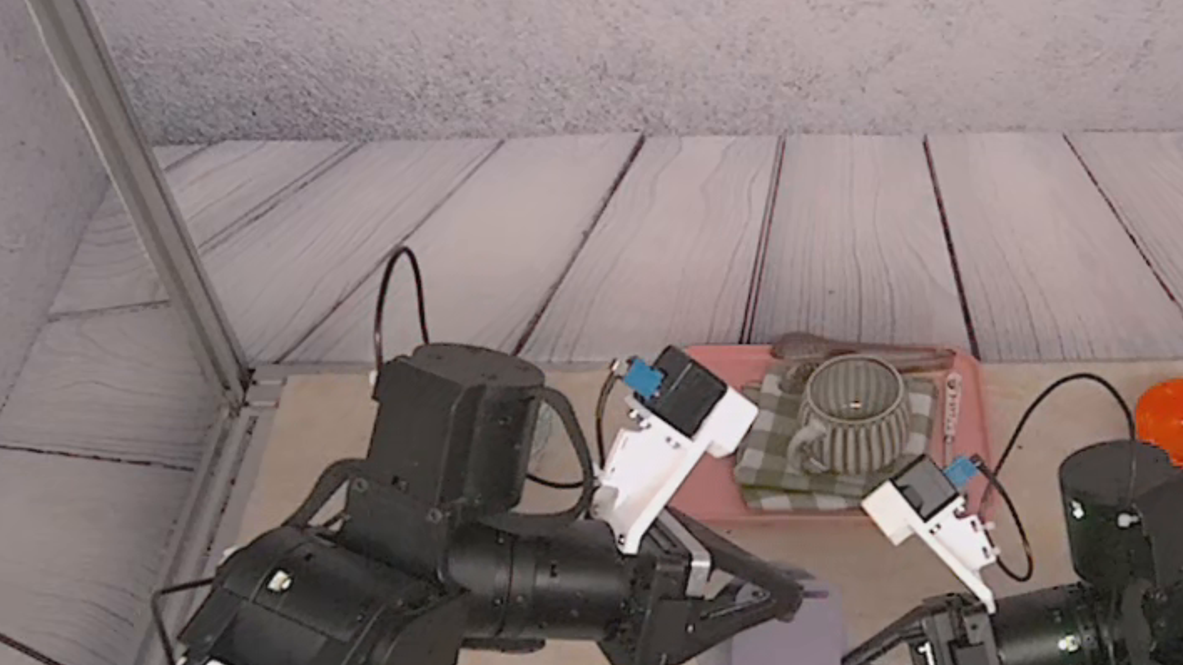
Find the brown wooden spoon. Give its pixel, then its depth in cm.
(804, 346), 124.0 cm
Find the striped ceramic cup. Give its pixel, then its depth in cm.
(858, 428), 108.1 cm
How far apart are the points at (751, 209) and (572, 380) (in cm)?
25.4
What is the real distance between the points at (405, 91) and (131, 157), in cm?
23.8
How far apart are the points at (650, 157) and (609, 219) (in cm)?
8.0
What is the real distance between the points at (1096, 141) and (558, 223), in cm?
48.1
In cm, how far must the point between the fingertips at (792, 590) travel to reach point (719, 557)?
6.0
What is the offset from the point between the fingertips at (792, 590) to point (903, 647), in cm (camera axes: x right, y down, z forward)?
6.0, 3.4, 3.7
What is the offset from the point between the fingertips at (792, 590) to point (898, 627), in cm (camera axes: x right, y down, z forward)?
5.9, 2.5, 4.9
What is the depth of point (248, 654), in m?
0.46
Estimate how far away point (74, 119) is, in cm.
101.8
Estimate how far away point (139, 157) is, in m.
1.06
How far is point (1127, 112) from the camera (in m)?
1.06
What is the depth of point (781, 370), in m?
1.21
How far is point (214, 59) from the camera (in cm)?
102.0
